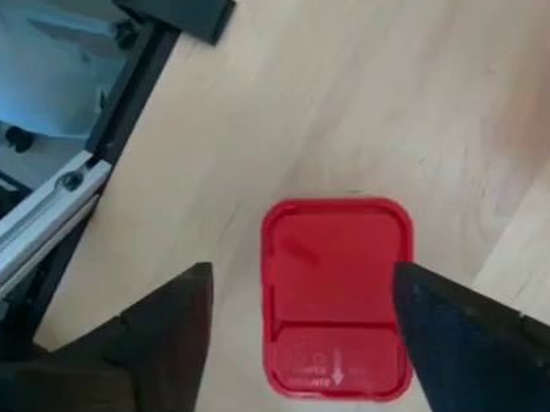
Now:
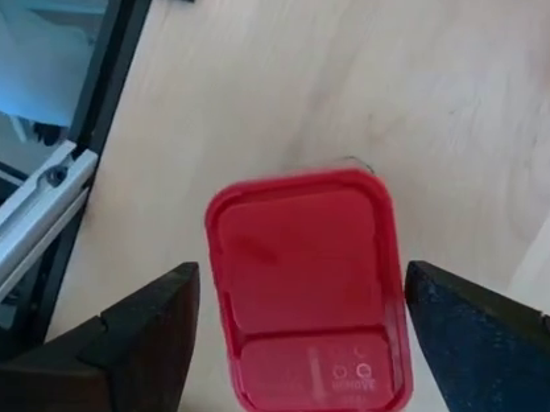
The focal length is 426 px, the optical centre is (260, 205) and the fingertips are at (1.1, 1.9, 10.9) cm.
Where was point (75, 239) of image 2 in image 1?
[78, 241]
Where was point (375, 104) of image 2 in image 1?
[359, 150]
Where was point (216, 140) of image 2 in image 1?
[222, 165]
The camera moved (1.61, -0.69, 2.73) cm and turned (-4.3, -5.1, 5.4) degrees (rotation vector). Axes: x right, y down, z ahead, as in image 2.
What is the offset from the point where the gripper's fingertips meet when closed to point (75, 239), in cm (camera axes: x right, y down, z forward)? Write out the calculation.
Same point in image 1: (78, 241)
Lens distortion: small
Corrected for the turn = (78, 241) rotated by (4.3, 5.1, -5.4) degrees = (125, 223)
Parallax in x = 125 − 75 = 50 px
Pixels from centre = 125 − 260 = -135 px
Depth = (focal length × move right − pixels from centre × move ahead) ÷ parallax = (426 × 1.61 − (-135) × 2.73) ÷ 50 = (685.86 − (-368.55)) ÷ 50 = 1054.41 ÷ 50 = 21.1 cm
Right of the camera = (x − centre x) × depth ÷ focal length = (75 − 260) × 21.1 ÷ 426 = -9.2 cm
Down from the camera = (y − centre y) × depth ÷ focal length = (239 − 205) × 21.1 ÷ 426 = 1.7 cm
Offset = (right, down, depth) − fingertips = (-9.2, 1.7, 21.1) − (1.1, 1.9, 10.9) = (-10.3, -0.2, 10.2) cm
Between the fingers? no
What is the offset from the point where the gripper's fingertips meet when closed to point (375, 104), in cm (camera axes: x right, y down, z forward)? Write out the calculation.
Same point in image 1: (359, 150)
Lens distortion: small
Corrected for the turn = (359, 150) rotated by (4.3, 5.1, -5.4) degrees = (394, 104)
Parallax in x = 394 − 375 = 19 px
Pixels from centre = 394 − 260 = 134 px
Depth = (focal length × move right − pixels from centre × move ahead) ÷ parallax = (426 × 1.61 − 134 × 2.73) ÷ 19 = (685.86 − 365.82) ÷ 19 = 320.04 ÷ 19 = 16.8 cm
Right of the camera = (x − centre x) × depth ÷ focal length = (375 − 260) × 16.8 ÷ 426 = 4.5 cm
Down from the camera = (y − centre y) × depth ÷ focal length = (104 − 205) × 16.8 ÷ 426 = -4.0 cm
Offset = (right, down, depth) − fingertips = (4.5, -4.0, 16.8) − (1.1, 1.9, 10.9) = (3.4, -5.9, 5.9) cm
Between the fingers? no
